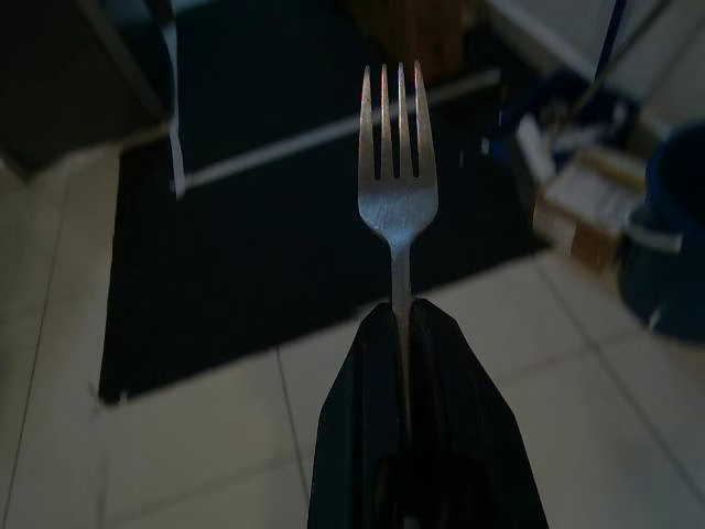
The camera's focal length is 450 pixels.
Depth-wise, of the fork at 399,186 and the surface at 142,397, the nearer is the fork at 399,186.
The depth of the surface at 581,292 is 0.834 metres.
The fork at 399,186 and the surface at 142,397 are 0.923 metres apart.
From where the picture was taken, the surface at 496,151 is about 1.067 metres away.
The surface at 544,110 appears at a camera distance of 1.057 metres.
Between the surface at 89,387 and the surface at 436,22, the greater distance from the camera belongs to the surface at 436,22.
